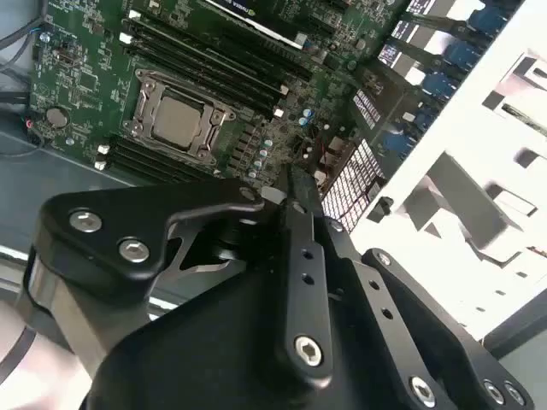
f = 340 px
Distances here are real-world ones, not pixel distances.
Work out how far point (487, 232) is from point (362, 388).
About 24.4cm
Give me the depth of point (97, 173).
About 37.1cm
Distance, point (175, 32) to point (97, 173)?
About 17.5cm
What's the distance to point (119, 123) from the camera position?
About 34.8cm
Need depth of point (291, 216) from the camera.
About 12.0cm
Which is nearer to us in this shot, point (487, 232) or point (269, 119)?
Point (487, 232)
